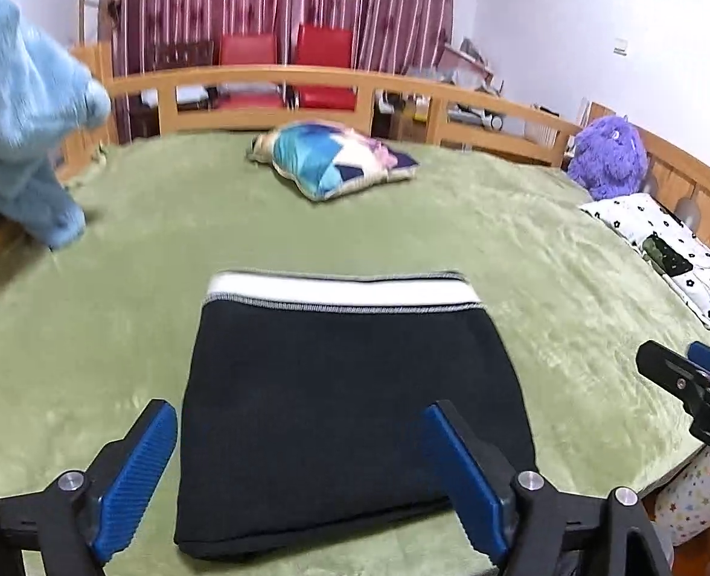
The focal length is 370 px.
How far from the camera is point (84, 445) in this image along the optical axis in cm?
26.8

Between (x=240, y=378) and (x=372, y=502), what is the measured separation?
161 millimetres

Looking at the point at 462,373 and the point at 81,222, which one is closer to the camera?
the point at 462,373

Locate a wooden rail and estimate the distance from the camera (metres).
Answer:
(282, 72), 1.029 metres

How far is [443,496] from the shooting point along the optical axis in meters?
0.27

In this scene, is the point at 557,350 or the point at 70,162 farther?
the point at 70,162

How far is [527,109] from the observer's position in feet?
4.18

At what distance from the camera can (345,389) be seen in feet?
1.08

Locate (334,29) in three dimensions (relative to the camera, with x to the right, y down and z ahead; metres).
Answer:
(-0.065, -1.644, 1.950)

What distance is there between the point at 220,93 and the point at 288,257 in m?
1.67

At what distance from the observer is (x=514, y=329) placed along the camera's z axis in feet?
1.74

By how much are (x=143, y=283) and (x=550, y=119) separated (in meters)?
1.60

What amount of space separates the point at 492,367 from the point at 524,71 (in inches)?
89.46

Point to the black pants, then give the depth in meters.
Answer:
[342,400], 0.321 meters

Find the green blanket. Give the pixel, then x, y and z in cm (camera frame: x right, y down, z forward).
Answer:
[517,250], at (35.6, -8.5, 75.8)

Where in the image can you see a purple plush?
(607, 156)

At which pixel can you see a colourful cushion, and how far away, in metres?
(329, 165), 0.789 metres

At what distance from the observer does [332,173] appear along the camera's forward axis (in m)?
0.78

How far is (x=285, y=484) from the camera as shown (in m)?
0.25

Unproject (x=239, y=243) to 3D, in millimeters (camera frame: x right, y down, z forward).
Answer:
(-196, -78, 613)

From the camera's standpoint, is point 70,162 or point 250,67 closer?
point 70,162

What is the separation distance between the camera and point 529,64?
1809 millimetres
